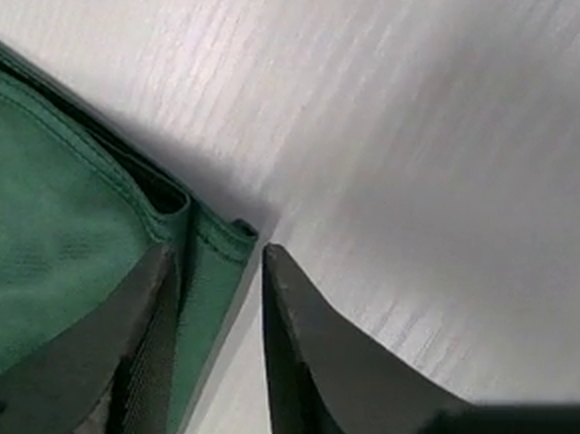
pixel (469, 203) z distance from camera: 0.160 meters
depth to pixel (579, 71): 0.146 meters
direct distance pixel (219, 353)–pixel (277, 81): 0.069 meters
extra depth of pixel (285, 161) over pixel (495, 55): 0.023 meters
